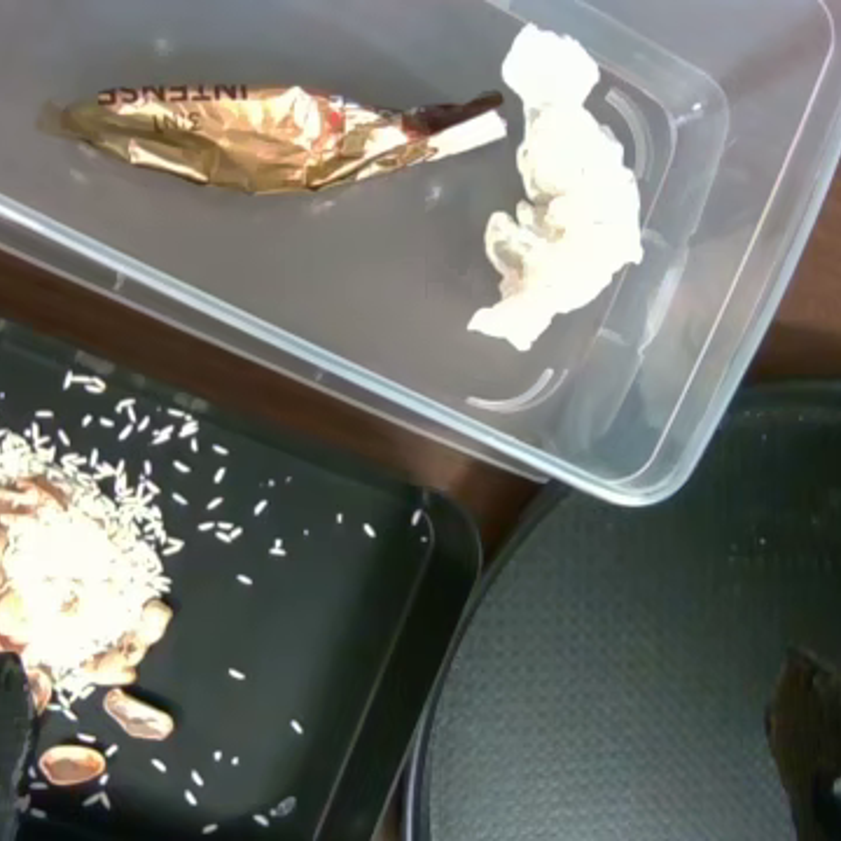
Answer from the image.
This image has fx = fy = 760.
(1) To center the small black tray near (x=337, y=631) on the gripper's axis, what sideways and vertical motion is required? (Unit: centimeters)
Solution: Move 2.9 cm left and 14.2 cm down.
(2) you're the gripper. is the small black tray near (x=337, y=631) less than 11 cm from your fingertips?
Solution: no
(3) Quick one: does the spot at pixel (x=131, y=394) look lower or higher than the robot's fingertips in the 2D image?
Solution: The spot at pixel (x=131, y=394) is higher in the 2D image.
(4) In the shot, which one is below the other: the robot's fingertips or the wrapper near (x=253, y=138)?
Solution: In the shot, the robot's fingertips are below the wrapper near (x=253, y=138).
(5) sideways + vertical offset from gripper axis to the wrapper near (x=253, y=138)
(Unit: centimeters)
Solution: Shift 5.7 cm left and 4.3 cm up.
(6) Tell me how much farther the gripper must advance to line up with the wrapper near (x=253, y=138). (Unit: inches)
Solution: Roughly 8.8 in ahead of the tips.
